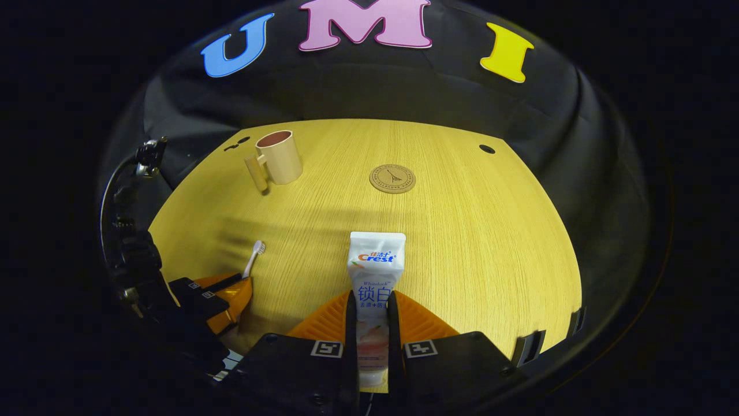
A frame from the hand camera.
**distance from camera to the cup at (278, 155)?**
29.6cm.

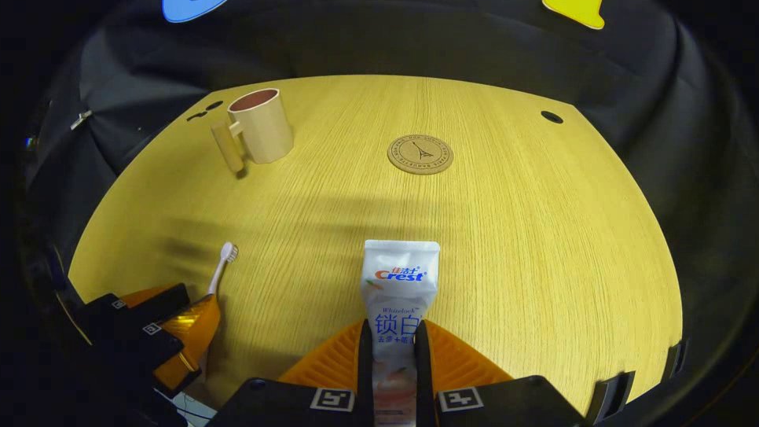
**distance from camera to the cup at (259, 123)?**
27.7cm.

